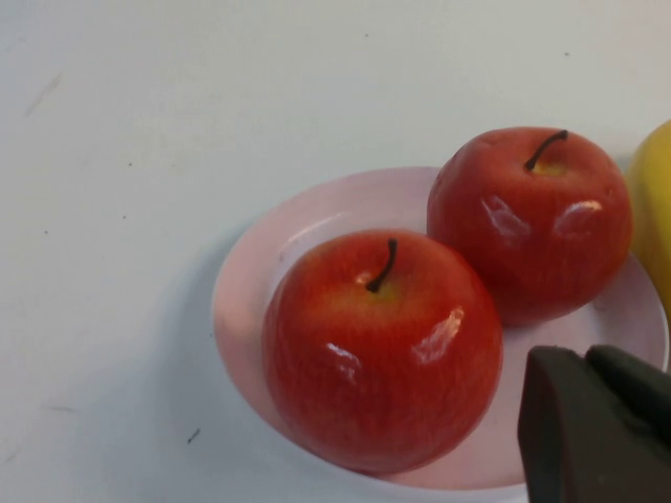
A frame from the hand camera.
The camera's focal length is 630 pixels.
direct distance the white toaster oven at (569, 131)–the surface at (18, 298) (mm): Not in frame.
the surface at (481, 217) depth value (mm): 237
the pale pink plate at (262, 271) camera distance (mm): 296
